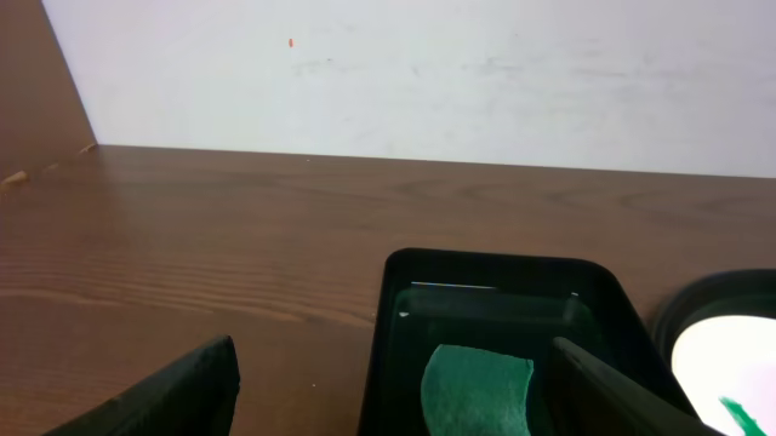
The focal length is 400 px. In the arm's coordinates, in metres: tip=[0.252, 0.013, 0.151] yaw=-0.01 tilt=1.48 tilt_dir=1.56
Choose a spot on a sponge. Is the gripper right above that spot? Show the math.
Sponge: pixel (479, 388)
Spot straight below the gripper: below the picture
Error right in the picture ~ 0.056 m
Error up in the picture ~ 0.082 m
Picture right, in the arm's axes = (cos(yaw), sin(yaw)) = (cos(-0.01), sin(-0.01)) = (1.000, -0.010)
Picture up, in the arm's axes = (-sin(yaw), cos(yaw)) = (0.010, 1.000)
Move = error right * picture right + error up * picture up = 0.056 * (1.000, -0.010) + 0.082 * (0.010, 1.000) = (0.057, 0.081) m
New position = tip + move = (0.252, 0.013) + (0.057, 0.081) = (0.309, 0.094) m
Length of the move = sqrt(0.057**2 + 0.081**2) = 0.099 m
Lined up (within 0.02 m)? 0.099 >= 0.02, so no
